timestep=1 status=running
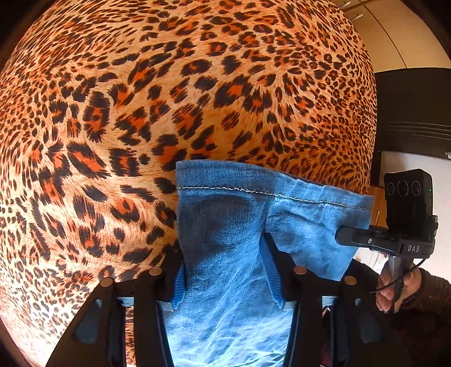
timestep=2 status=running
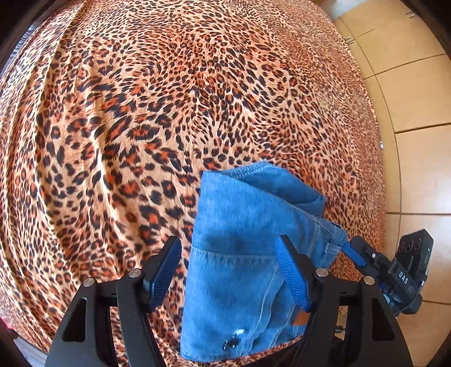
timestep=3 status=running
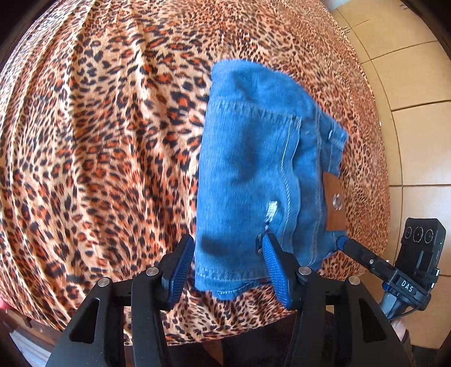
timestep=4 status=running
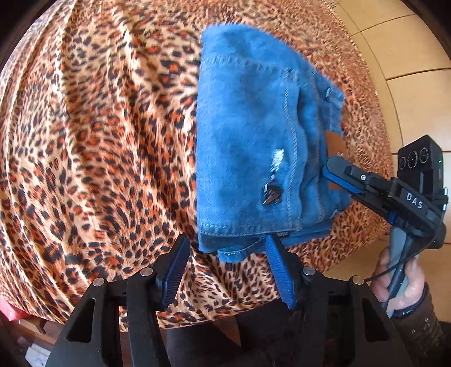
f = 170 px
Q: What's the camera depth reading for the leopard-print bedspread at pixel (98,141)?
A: 11.6 centimeters
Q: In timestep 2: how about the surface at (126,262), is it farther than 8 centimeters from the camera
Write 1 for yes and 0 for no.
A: 1
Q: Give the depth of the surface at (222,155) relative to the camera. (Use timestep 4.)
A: 12.2 centimeters
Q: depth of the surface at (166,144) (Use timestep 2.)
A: 16.6 centimeters
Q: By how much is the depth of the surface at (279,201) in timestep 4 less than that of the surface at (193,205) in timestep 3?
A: 3.0 centimeters
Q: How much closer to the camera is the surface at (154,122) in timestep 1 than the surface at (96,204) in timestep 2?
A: 3.8 centimeters
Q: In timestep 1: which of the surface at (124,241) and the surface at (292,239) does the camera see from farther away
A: the surface at (292,239)
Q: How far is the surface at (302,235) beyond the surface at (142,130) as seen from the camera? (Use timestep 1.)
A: 4.3 centimeters
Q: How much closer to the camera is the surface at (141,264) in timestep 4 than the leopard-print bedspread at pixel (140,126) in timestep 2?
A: 2.7 centimeters
